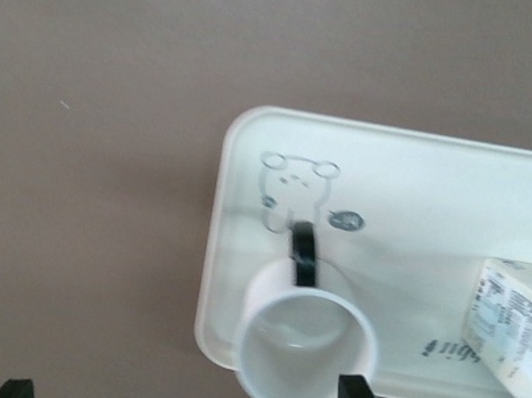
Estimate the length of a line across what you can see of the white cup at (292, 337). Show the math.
Actual size ≈ 9.2 cm
Opposite edges: (237, 333), (377, 345)
Size in pixels = √((377 - 237)² + (345 - 333)²) = 141 px
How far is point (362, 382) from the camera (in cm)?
14.2
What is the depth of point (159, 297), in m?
0.433
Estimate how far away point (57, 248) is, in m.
0.430
